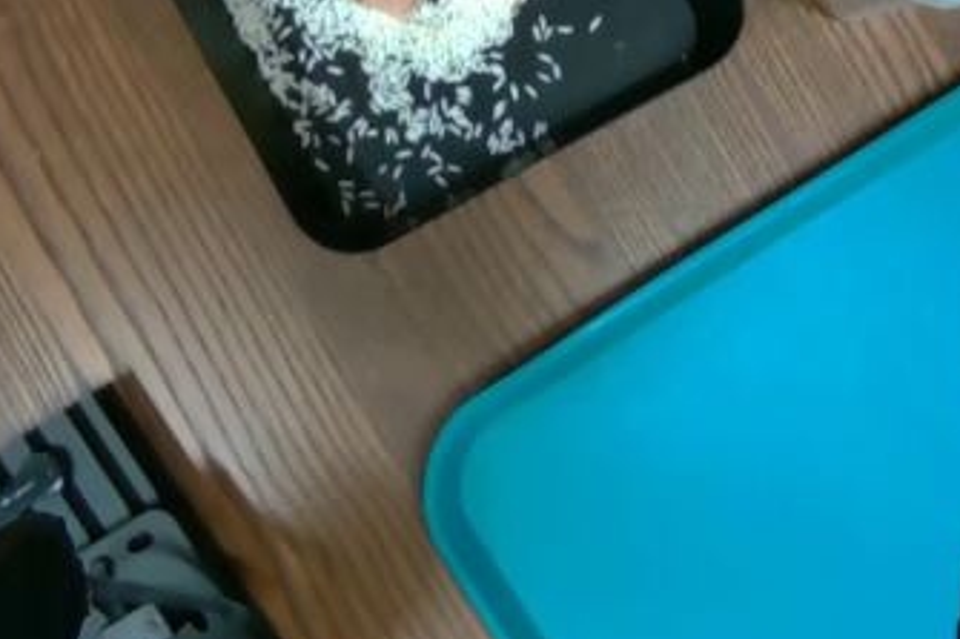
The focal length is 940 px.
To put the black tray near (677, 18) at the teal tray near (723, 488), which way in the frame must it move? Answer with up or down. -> down
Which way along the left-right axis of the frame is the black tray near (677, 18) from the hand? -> right
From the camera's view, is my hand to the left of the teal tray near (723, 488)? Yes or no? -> yes
